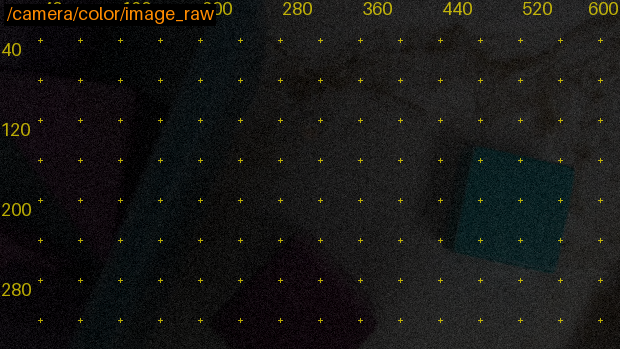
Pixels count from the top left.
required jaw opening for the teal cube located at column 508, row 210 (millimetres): 32
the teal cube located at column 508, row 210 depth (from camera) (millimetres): 127
